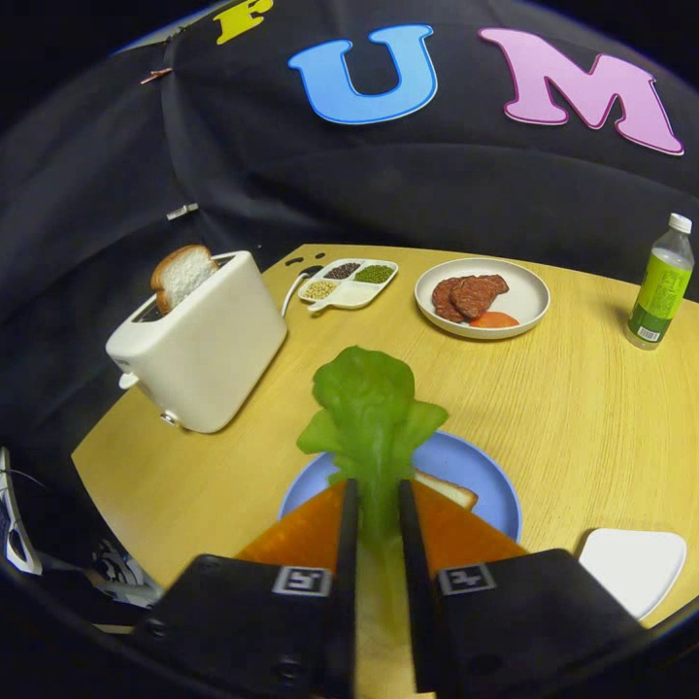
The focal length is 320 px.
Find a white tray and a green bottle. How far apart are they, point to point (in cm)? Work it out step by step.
White tray: at (351, 294), depth ~ 51.6 cm
Green bottle: at (649, 333), depth ~ 32.5 cm
Gap across the image ~ 42.9 cm
Depth gap = 51.6 - 32.5 = 19.1 cm
Distance = sqrt(gap across the image**2 + depth gap**2) = sqrt(42.9**2 + 19.1**2) = 47.0 cm
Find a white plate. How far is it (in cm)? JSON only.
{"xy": [523, 302], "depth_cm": 45.2}
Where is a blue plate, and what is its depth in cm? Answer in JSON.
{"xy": [450, 457], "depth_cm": 27.2}
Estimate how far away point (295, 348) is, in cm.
45.7
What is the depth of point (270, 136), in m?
0.557
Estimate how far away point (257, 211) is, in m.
0.773
